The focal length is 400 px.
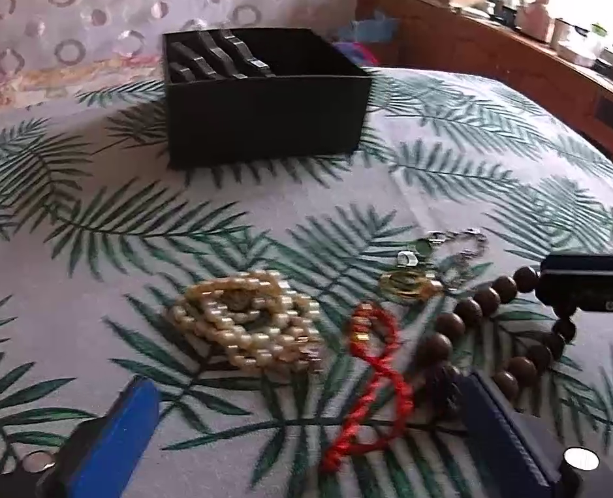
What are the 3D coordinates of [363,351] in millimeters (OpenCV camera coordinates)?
(20, 36, 137)

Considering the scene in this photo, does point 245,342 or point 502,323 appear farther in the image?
point 502,323

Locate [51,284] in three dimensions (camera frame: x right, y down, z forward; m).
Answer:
(-0.120, 0.015, 0.161)

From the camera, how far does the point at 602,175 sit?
319mm

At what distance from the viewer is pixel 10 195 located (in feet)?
0.671

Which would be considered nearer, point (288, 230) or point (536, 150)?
point (288, 230)

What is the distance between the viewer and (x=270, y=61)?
312 millimetres

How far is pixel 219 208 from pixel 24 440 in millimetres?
149

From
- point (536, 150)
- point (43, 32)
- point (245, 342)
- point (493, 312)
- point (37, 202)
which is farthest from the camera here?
point (43, 32)

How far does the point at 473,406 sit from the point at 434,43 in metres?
1.879

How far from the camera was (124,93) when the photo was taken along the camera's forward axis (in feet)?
1.042

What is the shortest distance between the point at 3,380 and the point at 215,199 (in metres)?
0.143

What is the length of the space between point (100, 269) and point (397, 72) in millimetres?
387

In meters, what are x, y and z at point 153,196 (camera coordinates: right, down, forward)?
(-0.086, -0.030, 0.214)

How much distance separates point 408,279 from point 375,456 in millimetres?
86

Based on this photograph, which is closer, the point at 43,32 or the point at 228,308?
the point at 228,308

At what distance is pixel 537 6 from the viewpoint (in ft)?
4.090

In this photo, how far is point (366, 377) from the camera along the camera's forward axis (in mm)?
148

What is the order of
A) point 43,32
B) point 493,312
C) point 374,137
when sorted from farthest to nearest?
point 43,32 → point 374,137 → point 493,312

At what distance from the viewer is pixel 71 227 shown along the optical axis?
189 mm

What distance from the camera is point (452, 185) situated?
9.97 inches

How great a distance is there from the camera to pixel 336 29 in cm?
206.4

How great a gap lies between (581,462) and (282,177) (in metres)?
0.210
